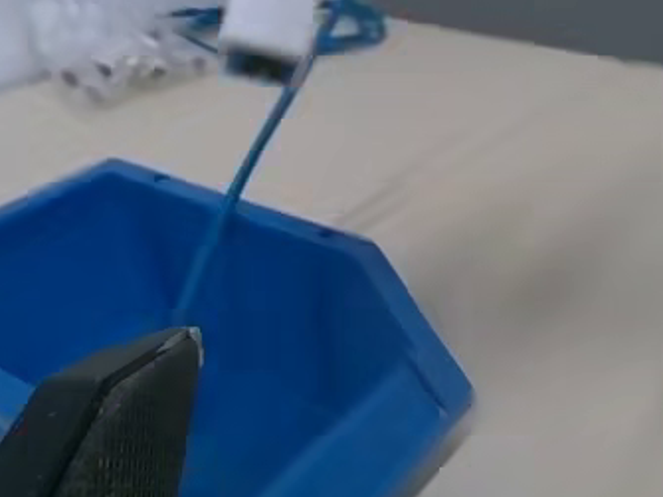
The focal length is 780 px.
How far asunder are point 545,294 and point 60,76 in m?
0.504

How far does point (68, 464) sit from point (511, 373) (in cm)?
24.7

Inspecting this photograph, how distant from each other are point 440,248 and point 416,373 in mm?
146

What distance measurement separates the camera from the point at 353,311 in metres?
0.262

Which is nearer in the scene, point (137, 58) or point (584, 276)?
point (584, 276)

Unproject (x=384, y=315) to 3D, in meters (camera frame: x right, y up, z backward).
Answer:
(0.018, -0.022, -0.253)

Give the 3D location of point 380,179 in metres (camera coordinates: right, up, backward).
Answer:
(0.030, 0.041, -0.463)

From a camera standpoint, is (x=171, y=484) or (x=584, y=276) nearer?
(x=171, y=484)

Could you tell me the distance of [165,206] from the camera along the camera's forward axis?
0.999 feet

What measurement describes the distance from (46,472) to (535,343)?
26.8 cm

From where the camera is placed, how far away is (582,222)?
15.79 inches

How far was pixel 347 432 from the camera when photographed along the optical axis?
0.750 ft

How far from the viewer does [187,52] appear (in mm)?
691

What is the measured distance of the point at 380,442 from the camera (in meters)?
0.233

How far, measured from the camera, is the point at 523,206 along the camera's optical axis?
1.377ft

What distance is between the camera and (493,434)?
270mm
